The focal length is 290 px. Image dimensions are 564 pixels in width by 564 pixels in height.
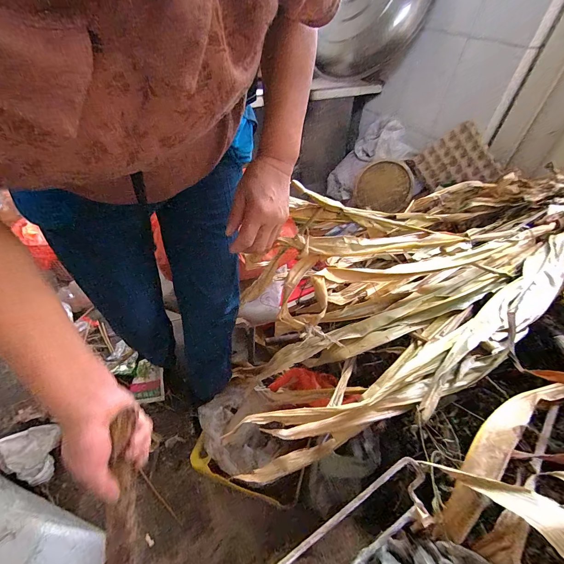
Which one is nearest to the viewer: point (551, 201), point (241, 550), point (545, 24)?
point (241, 550)

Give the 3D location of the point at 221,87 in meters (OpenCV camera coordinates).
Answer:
(-0.049, -0.160, 0.242)

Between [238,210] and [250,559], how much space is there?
0.772 m

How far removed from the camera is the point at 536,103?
3.956ft

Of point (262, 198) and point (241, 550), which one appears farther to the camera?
point (241, 550)

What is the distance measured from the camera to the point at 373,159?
1.556m

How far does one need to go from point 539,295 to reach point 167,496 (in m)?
0.978

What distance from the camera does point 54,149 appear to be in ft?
0.675

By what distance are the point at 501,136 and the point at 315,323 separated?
1.432 meters

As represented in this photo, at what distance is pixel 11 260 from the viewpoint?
11.34 inches

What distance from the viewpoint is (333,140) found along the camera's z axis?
1756 mm

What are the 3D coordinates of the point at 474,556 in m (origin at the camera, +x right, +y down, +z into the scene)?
(0.177, 0.251, 0.269)

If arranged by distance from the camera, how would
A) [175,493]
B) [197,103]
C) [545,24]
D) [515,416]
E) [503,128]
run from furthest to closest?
[503,128]
[545,24]
[175,493]
[515,416]
[197,103]

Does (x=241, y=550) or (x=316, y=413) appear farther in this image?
(x=241, y=550)

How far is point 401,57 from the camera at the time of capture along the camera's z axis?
1.499 m

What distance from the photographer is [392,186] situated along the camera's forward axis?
152.5cm

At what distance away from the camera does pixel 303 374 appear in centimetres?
75.9

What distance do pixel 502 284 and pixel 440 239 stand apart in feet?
0.608

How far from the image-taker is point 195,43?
0.172 meters

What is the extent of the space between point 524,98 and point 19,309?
1.724 meters

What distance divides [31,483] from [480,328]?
1.054 meters

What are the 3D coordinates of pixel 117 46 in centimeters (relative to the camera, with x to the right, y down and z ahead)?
(-9.2, -13.2, 16.5)

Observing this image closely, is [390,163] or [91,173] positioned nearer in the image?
[91,173]
